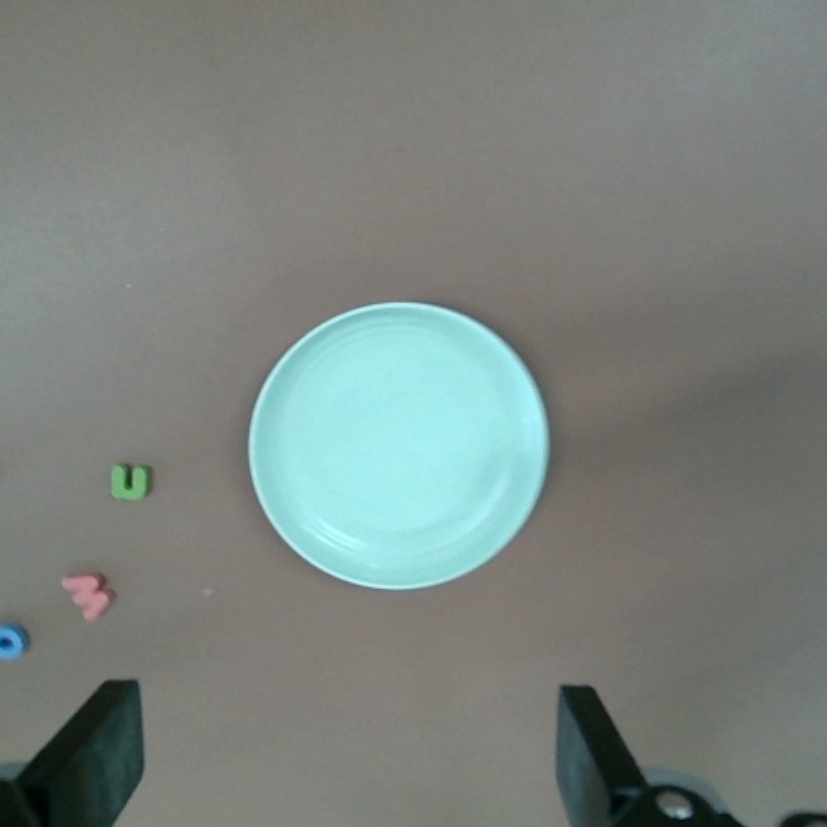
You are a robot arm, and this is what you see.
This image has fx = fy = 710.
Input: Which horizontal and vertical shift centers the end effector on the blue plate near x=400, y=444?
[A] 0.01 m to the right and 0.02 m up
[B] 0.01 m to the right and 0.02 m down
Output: A
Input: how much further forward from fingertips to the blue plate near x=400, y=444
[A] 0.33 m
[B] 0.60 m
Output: A
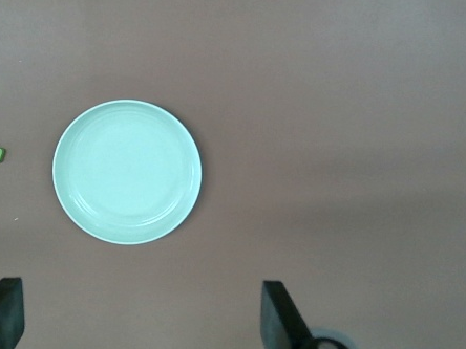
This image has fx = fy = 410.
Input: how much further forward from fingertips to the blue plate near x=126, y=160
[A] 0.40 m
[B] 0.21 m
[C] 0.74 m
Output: A
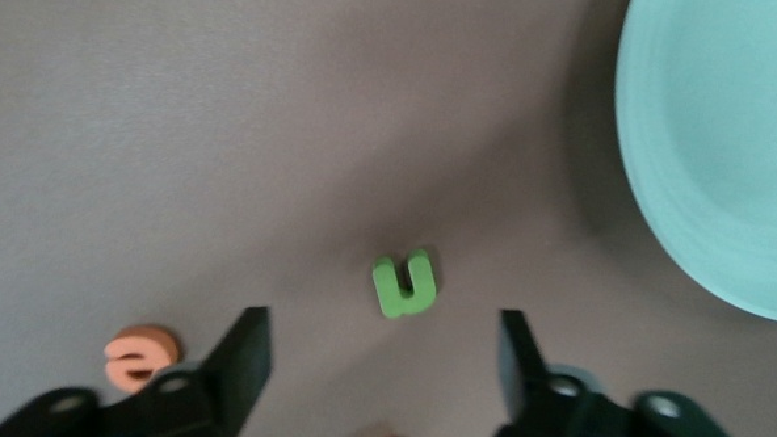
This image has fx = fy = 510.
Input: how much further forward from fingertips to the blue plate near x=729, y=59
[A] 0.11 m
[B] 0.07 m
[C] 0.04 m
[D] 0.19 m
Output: C
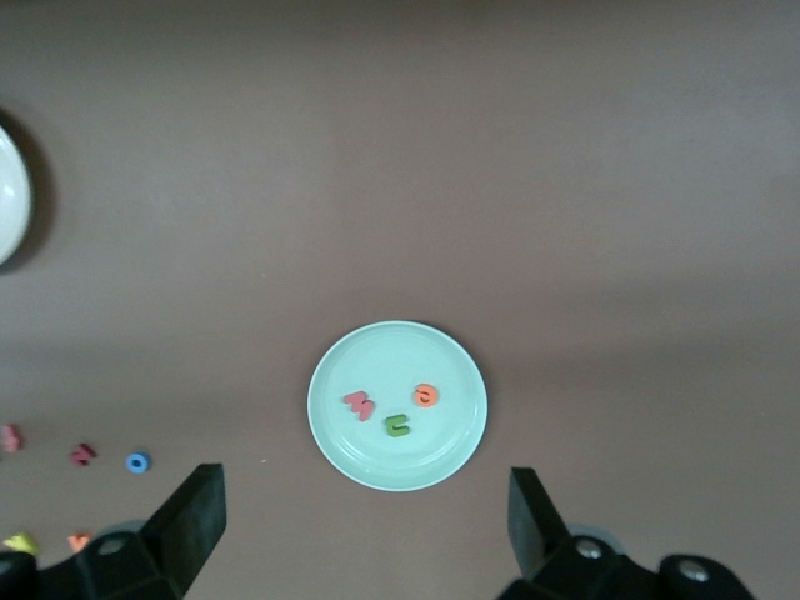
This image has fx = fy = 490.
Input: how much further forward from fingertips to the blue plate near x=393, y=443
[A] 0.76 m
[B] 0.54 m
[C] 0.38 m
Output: C
